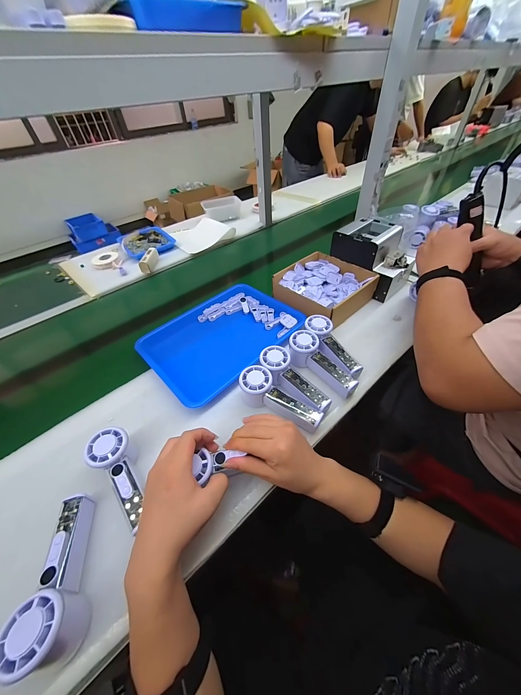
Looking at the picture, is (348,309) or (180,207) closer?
(348,309)

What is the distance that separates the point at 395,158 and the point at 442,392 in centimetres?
217.7

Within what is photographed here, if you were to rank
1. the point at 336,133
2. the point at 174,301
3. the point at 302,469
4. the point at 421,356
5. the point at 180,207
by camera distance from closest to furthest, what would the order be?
the point at 302,469 → the point at 421,356 → the point at 174,301 → the point at 336,133 → the point at 180,207

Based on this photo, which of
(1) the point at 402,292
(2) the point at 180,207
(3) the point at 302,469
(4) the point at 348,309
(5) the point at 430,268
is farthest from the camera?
(2) the point at 180,207

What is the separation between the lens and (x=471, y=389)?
30.3cm

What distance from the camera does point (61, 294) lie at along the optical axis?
99.8 cm

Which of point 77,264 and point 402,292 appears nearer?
point 402,292

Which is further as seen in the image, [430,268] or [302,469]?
[430,268]

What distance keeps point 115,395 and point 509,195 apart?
1.596m

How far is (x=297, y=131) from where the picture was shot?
1749 mm

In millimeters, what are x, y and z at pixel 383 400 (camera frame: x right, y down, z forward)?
(296, 127, 572)

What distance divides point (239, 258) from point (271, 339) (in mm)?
605

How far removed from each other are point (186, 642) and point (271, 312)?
0.547 metres

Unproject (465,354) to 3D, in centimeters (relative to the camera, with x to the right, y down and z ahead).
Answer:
(26.2, 0.9, 30.4)

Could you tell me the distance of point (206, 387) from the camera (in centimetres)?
46.9

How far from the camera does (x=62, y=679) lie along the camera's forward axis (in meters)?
0.243

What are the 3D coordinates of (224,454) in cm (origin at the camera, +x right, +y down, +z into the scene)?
(-5.0, 15.1, 33.6)

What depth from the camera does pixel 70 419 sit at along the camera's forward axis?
18.09 inches

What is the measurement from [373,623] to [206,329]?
585 mm

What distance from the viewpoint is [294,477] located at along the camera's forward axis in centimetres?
31.0

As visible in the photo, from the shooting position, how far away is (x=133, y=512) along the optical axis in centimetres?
31.3

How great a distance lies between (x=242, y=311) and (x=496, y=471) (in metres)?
0.599

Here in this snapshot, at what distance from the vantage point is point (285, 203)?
1.236m
